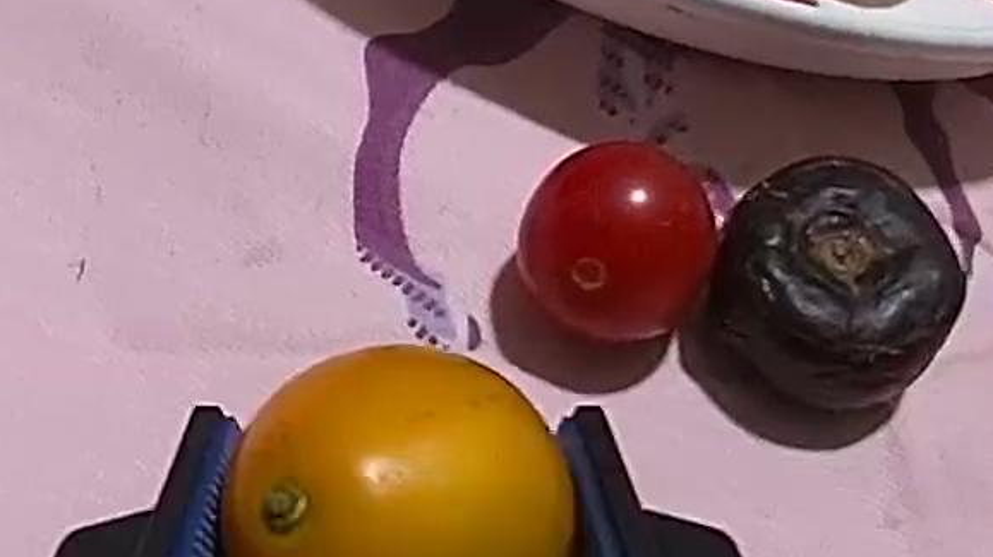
If the photo were read like a map with north at the top, which of the small red tomato @ 613,252 or the yellow-orange tomato @ 393,523 would be further south?
(1) the yellow-orange tomato (2) the small red tomato
-> 1
Which way, right or left in the camera view, would the dark purple wrinkled fruit @ 841,283 need to slide to close the horizontal gap with the small red tomato @ 613,252?
(1) left (2) right
-> 1
Someone behind the camera is looking at the yellow-orange tomato @ 393,523. Which way should they turn their head to see the dark purple wrinkled fruit @ 841,283, left or right?
(1) right (2) left
-> 1
For a viewer looking at a mirror reflection of this photo, which item sits on the left-hand side, the small red tomato @ 613,252 or the yellow-orange tomato @ 393,523?
(1) the yellow-orange tomato (2) the small red tomato
-> 2
In a depth map where nearer surfaces are rendered brighter, which of the dark purple wrinkled fruit @ 841,283 or the yellow-orange tomato @ 393,523 would appear darker?
(1) the yellow-orange tomato (2) the dark purple wrinkled fruit
-> 2
